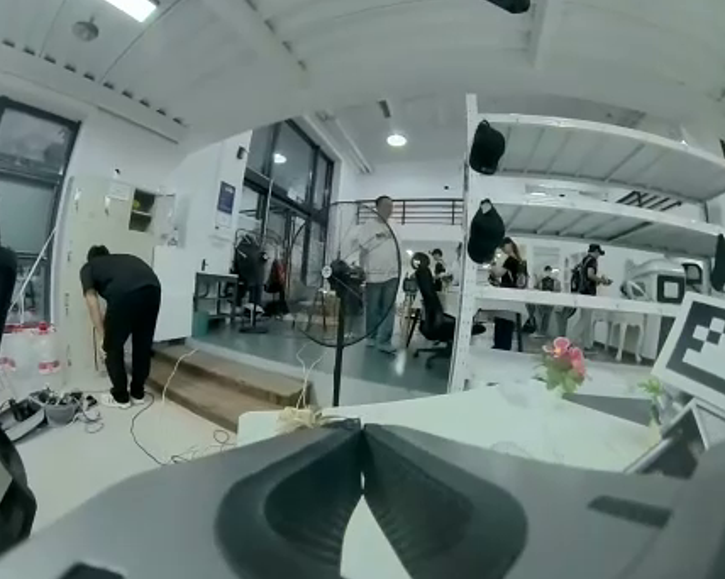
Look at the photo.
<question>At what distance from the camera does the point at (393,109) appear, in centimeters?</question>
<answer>494.1 centimeters</answer>
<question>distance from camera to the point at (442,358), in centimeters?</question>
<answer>257.0 centimeters</answer>
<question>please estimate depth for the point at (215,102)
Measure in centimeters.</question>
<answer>221.1 centimeters</answer>
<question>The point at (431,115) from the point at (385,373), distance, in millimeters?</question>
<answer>5536 millimeters</answer>
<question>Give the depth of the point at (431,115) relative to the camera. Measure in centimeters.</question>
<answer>495.8 centimeters</answer>
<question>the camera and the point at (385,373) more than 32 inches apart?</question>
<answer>yes</answer>
